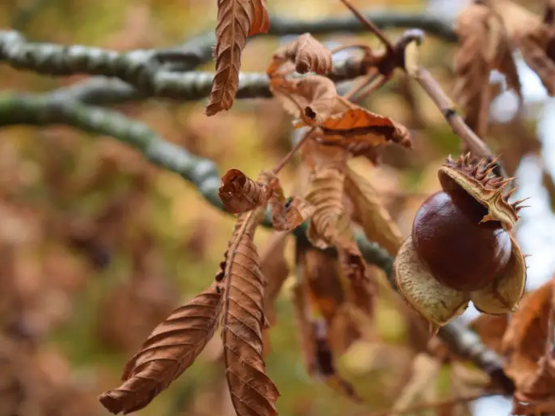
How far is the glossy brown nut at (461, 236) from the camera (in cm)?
68.0
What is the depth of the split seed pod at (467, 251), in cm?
68.2
